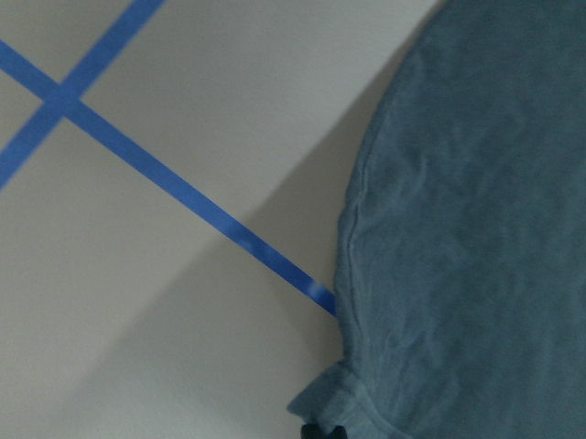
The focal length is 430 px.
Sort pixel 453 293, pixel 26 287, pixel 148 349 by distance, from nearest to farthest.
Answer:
1. pixel 26 287
2. pixel 148 349
3. pixel 453 293

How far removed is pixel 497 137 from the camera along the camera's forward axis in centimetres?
26.3

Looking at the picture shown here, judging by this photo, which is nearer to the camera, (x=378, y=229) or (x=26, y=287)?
(x=26, y=287)

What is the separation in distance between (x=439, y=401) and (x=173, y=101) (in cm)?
23.2

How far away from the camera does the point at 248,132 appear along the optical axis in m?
0.220

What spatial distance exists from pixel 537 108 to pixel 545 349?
0.158 m

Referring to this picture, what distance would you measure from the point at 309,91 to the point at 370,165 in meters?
0.053

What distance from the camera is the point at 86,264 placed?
0.676ft

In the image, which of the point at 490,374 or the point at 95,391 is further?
the point at 490,374

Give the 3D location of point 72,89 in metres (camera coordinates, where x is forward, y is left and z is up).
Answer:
(0.193, 0.100, 0.060)

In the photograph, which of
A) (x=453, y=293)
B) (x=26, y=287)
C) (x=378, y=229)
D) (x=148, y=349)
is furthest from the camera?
(x=453, y=293)

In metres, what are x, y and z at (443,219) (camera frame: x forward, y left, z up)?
(0.258, -0.091, 0.001)

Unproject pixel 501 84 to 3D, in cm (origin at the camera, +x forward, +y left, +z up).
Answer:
(25.9, -12.7, 8.4)

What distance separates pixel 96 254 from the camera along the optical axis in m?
0.207

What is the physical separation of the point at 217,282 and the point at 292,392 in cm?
8.1

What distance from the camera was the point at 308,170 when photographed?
232mm

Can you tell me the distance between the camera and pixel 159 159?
0.686 ft

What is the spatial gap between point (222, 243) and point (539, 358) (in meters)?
0.222

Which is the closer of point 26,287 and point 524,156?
point 26,287

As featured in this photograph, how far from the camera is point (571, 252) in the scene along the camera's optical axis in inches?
11.29

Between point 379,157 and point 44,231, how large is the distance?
0.175 m

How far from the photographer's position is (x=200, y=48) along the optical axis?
20.7cm

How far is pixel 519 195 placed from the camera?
0.896 ft
